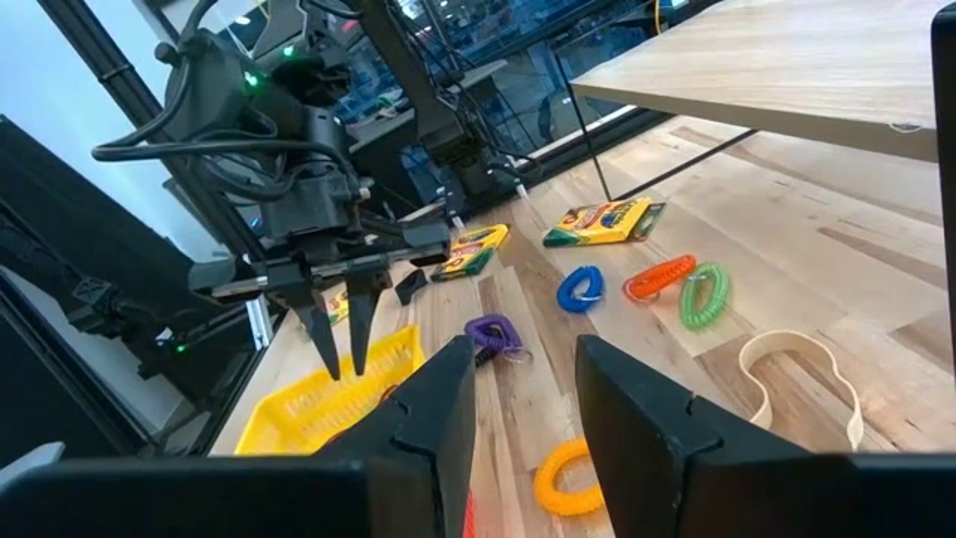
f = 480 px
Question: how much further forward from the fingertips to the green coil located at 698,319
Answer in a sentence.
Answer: It's 7.9 inches.

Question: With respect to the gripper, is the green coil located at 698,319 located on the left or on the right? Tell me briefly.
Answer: From what I can see, right.

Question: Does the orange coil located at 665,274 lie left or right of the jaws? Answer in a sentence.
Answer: It's right for the orange coil located at 665,274.

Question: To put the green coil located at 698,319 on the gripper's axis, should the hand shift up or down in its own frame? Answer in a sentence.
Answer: In gripper coordinates, pointing straight at the green coil located at 698,319 requires the gripper to move down.

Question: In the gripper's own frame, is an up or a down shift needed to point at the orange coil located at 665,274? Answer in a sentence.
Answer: It's down in the gripper's frame.

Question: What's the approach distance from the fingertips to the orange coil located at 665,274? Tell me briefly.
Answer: 10.2 inches.

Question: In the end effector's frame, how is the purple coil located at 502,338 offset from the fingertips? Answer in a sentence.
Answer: It's 0.1 inches to the left, 5.6 inches down and 10.6 inches forward.

